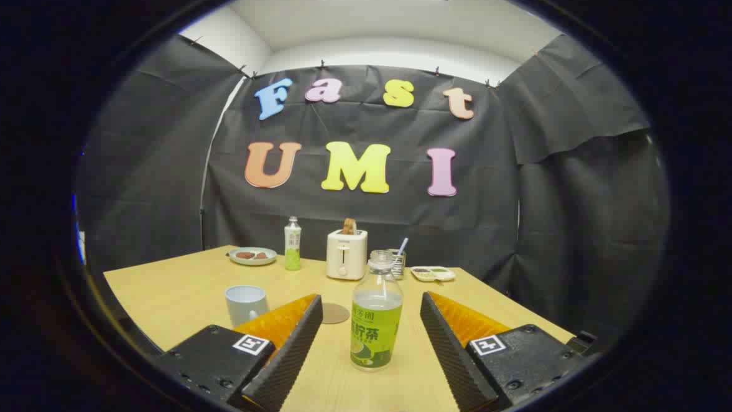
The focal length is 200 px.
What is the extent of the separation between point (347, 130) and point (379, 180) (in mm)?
372

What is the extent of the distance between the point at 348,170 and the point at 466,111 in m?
0.825

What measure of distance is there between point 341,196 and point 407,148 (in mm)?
446

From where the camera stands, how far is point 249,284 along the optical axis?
1.505ft

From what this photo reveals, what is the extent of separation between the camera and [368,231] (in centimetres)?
94.6

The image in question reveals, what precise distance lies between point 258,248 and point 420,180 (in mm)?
871

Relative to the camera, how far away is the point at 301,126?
1.029 meters

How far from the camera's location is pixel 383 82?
41.07 inches

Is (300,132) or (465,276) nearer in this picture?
(465,276)

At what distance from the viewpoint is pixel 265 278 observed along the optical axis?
21.37 inches

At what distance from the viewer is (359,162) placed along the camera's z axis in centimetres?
100.2

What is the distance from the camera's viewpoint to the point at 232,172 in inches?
38.18

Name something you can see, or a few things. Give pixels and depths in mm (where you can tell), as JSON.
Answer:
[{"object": "table", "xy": [176, 291]}, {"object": "bottle", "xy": [376, 310], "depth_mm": 177}]

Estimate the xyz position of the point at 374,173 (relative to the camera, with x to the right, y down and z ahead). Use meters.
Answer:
(0.039, -0.187, 0.991)

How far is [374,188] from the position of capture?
0.979 metres

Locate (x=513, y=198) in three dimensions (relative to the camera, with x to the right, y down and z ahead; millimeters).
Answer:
(754, -52, 825)

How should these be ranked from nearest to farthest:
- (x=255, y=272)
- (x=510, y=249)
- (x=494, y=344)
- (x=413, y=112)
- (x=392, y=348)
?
1. (x=494, y=344)
2. (x=392, y=348)
3. (x=255, y=272)
4. (x=510, y=249)
5. (x=413, y=112)

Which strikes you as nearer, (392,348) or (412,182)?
(392,348)
